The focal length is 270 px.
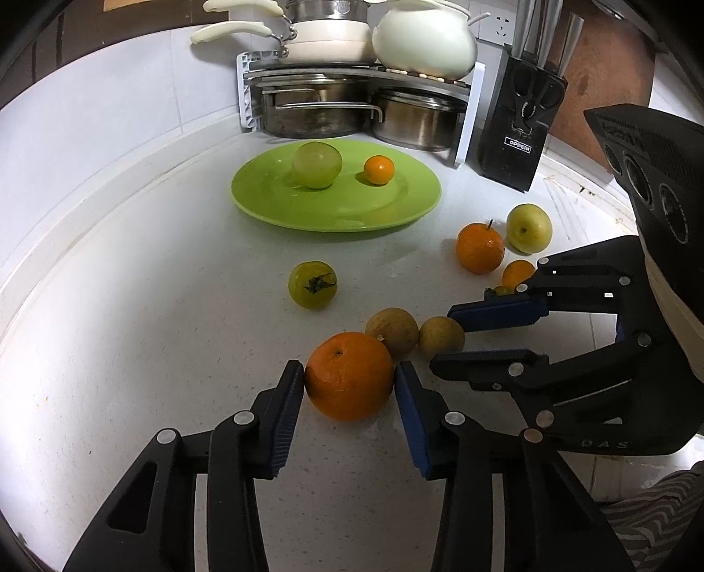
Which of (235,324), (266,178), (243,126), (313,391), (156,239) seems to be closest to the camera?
(313,391)

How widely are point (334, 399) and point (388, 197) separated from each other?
212 millimetres

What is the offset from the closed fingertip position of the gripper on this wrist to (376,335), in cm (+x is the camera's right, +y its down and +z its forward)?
(1.5, -1.5, 0.8)

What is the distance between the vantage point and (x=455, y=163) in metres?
0.345

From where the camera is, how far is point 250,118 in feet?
1.328

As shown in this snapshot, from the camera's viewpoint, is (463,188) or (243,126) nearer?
(463,188)

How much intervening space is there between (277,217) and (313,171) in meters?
0.067

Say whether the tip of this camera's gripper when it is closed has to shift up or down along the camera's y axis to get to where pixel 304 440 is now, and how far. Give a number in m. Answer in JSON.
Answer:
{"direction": "down", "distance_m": 0.036}

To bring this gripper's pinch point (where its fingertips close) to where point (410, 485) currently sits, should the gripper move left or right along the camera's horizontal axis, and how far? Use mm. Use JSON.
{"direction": "right", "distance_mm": 30}

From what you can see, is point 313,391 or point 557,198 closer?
point 313,391

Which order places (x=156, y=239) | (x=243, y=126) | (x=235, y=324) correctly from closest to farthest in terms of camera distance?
(x=235, y=324)
(x=156, y=239)
(x=243, y=126)

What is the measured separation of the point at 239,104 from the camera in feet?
1.206

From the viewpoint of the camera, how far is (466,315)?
144 millimetres

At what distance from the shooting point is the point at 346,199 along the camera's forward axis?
250mm

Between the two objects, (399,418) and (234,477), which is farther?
(399,418)

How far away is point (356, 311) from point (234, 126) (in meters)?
0.460

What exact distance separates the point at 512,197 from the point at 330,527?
15.91 inches

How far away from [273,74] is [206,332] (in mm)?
414

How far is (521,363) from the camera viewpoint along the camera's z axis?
0.094m

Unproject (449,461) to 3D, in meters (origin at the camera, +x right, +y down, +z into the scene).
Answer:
(0.029, 0.047, 0.063)

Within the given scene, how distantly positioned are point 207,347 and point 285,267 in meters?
0.080

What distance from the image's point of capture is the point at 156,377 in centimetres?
13.0

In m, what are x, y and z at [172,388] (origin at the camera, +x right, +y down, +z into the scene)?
(-0.104, 0.053, 0.128)

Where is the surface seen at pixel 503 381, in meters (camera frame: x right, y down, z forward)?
(0.065, 0.035, 0.097)

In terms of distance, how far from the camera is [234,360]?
0.474ft

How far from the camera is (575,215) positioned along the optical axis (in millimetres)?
316

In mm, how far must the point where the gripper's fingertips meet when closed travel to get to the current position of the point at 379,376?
23
